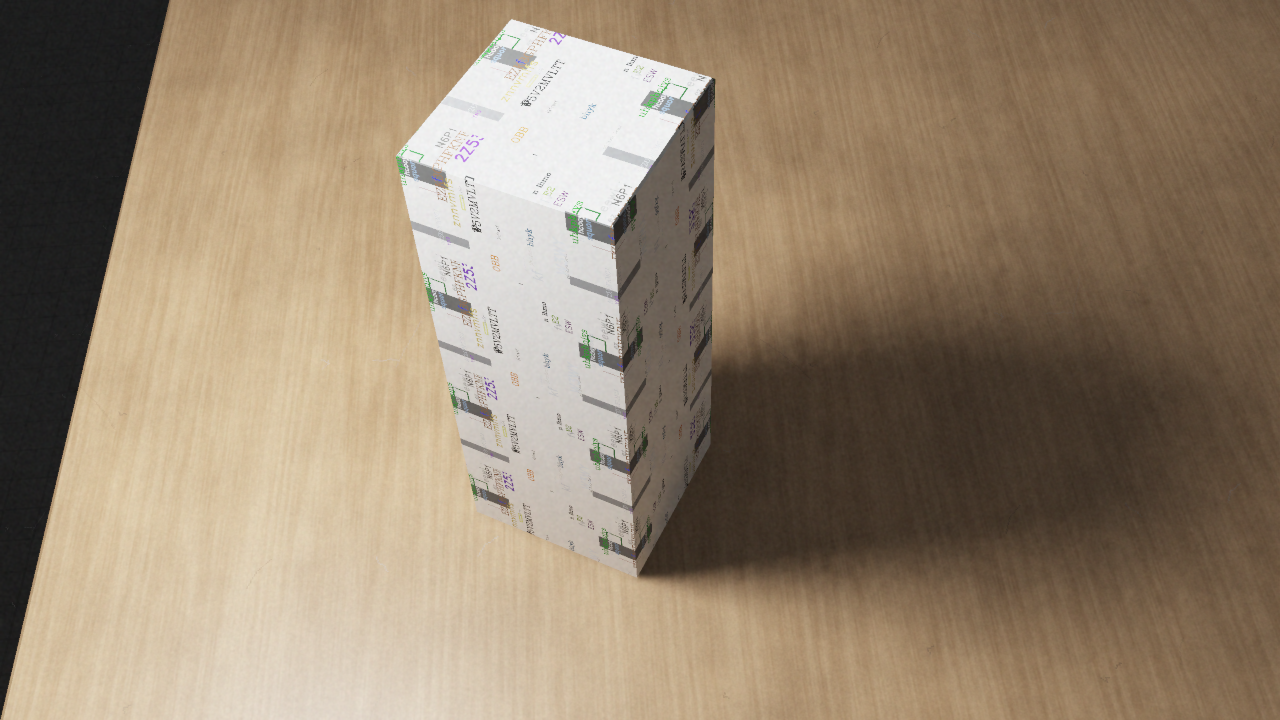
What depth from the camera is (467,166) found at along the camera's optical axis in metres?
0.397

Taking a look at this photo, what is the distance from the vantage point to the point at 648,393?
46.4cm

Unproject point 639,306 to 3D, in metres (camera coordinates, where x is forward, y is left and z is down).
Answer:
(0.425, 0.000, -0.016)

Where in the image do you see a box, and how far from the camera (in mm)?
(572,283), 409 mm

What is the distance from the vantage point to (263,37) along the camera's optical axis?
74.1 centimetres

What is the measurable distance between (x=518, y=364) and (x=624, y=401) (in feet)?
0.127

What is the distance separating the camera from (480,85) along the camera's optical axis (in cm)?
41.9

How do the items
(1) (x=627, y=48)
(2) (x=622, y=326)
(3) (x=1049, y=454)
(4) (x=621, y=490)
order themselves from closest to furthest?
(2) (x=622, y=326), (4) (x=621, y=490), (3) (x=1049, y=454), (1) (x=627, y=48)

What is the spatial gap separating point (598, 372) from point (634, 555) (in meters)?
0.106

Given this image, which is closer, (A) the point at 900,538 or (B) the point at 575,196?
(B) the point at 575,196

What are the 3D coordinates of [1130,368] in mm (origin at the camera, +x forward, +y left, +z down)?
(586, -205, 4)

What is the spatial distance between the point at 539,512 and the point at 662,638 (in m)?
0.066

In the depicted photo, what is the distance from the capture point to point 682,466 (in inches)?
21.17

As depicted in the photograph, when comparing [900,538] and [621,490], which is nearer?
[621,490]

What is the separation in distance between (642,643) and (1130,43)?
0.417 meters

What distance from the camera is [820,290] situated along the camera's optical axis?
24.34 inches

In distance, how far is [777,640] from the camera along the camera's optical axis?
51.3cm

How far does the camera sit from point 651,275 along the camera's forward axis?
42.5cm
